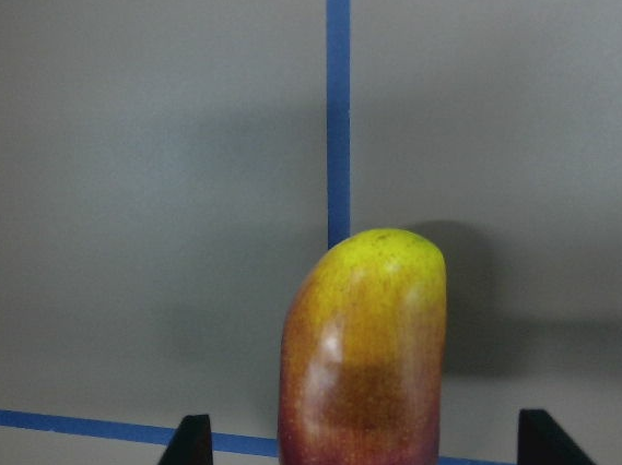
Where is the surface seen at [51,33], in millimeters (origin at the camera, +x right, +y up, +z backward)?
(-119, 92, -237)

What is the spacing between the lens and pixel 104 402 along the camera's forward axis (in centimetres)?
26.2

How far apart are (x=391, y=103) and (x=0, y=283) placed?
21.7 cm

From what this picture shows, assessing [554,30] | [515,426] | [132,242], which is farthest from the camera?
[132,242]

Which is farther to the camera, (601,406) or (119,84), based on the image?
(119,84)

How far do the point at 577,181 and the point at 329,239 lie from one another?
10.2cm

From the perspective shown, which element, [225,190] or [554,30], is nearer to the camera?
[554,30]

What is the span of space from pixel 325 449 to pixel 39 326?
0.567ft

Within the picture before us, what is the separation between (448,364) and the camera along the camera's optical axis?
0.712 feet

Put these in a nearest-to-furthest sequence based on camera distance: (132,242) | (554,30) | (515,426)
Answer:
1. (554,30)
2. (515,426)
3. (132,242)

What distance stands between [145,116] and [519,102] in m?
0.160

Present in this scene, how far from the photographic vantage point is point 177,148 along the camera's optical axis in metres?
0.231

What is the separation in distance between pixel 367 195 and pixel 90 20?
0.486 ft

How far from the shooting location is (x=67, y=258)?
253mm

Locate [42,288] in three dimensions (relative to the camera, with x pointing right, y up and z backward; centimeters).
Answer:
(-13.6, -2.9, -26.0)

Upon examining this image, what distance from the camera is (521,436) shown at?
5.54 inches

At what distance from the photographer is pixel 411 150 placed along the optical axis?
0.681ft

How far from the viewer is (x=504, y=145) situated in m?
0.199

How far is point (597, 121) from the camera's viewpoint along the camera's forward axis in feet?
0.624

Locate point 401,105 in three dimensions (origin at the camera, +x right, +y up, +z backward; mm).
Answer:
(37, 52, -206)

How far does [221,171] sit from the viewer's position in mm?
228

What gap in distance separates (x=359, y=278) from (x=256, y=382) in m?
0.096

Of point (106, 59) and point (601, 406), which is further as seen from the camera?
point (106, 59)
